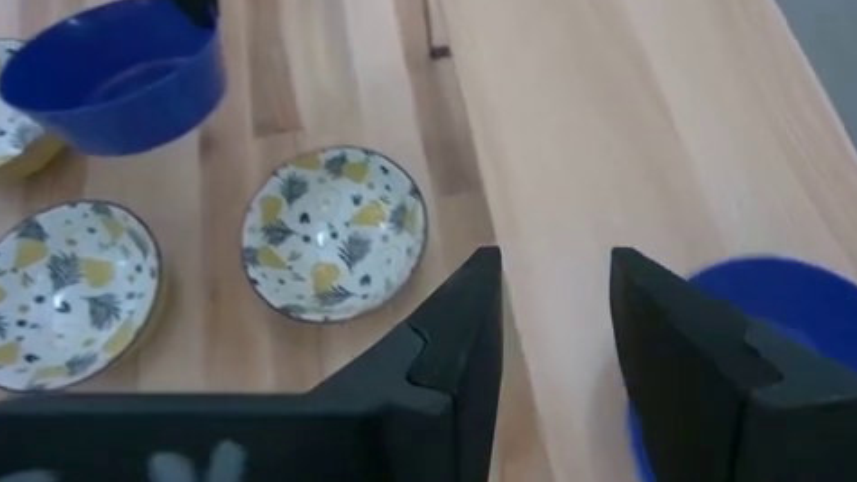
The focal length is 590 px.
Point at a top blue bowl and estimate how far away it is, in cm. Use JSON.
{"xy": [114, 78], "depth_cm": 37.6}
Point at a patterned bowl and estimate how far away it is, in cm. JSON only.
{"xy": [62, 287], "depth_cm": 40.1}
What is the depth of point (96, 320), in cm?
39.8
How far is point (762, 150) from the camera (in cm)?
30.5
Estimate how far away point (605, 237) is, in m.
0.283
